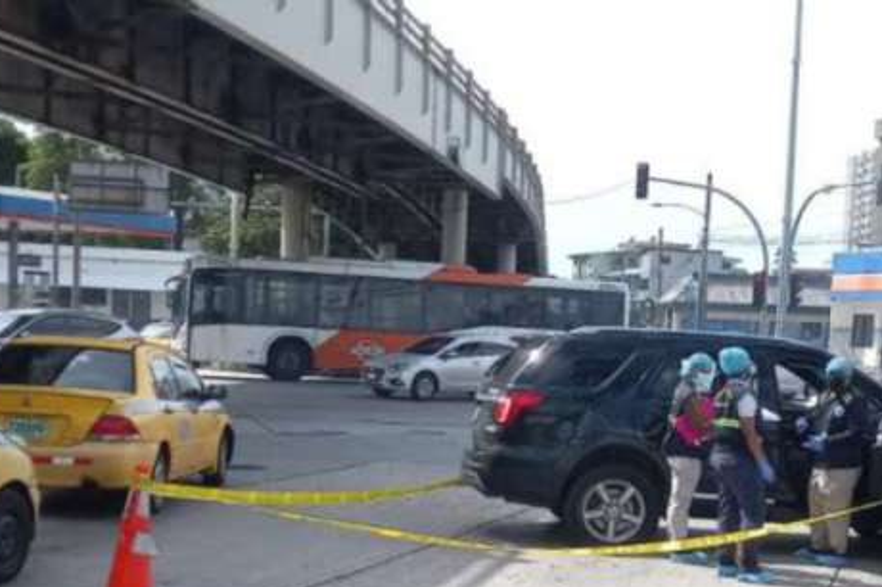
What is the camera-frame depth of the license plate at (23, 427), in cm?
1162.5
